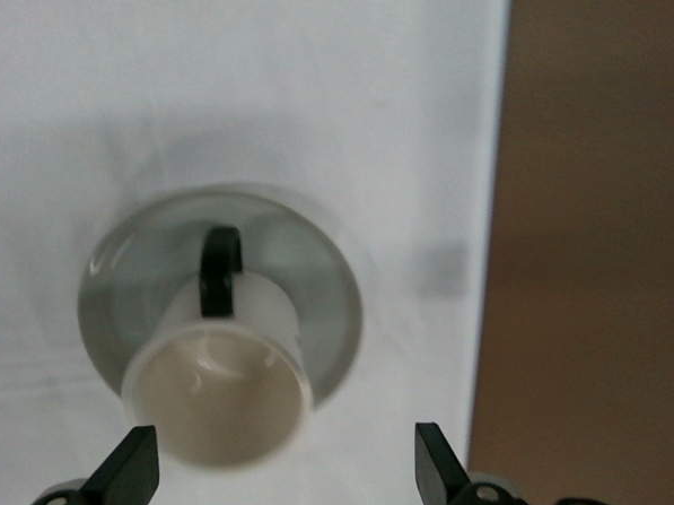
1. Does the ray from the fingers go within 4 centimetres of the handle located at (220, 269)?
no
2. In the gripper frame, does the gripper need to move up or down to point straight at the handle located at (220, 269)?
To aim directly at the handle located at (220, 269), the end effector must shift, in its own frame, up.
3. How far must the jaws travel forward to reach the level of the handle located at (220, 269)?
For the fingertips to be even with the handle located at (220, 269), the arm must advance 5.6 centimetres.
